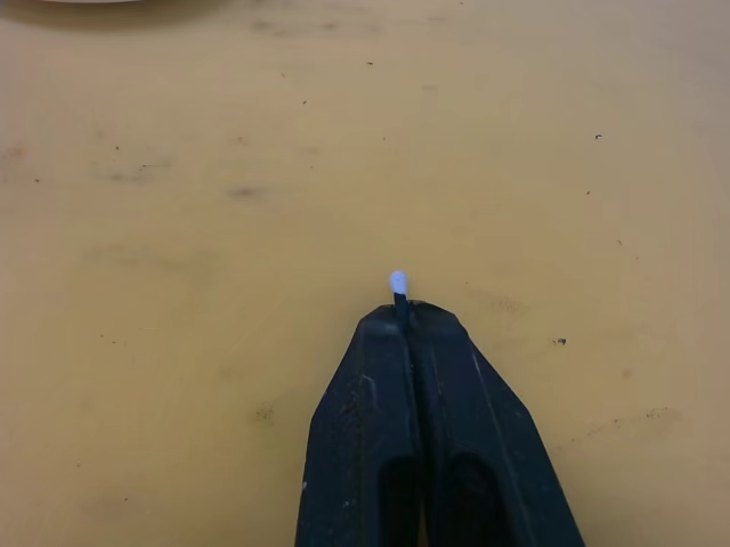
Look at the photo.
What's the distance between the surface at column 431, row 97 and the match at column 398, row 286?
around 85 mm
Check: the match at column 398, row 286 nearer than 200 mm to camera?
yes
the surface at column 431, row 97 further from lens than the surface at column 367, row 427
yes
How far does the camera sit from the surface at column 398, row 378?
around 70 mm
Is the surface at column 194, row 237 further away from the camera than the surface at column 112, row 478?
yes
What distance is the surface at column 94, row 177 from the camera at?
around 117 mm
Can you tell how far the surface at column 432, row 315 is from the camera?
around 88 mm
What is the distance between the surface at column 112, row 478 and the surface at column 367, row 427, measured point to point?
around 47 mm
